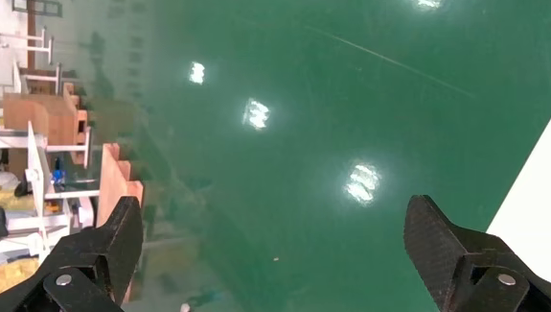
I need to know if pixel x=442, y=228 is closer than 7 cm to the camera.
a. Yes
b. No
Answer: b
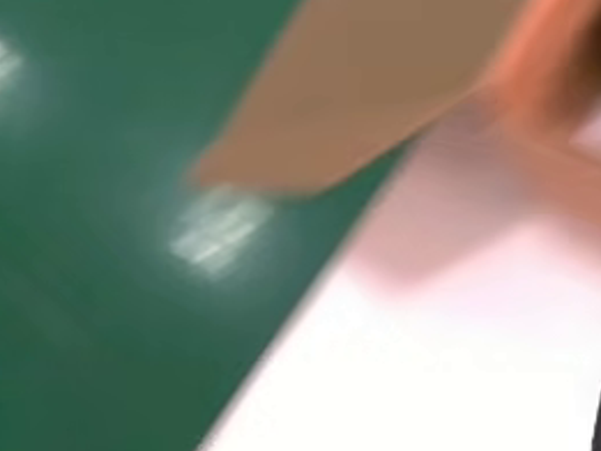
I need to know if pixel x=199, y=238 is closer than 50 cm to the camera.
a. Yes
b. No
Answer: a
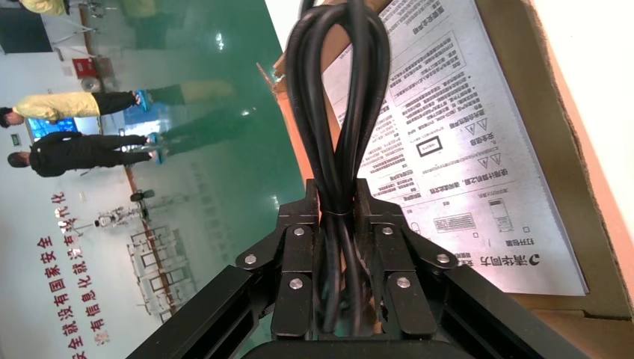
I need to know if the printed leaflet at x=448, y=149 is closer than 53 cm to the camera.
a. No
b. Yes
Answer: b
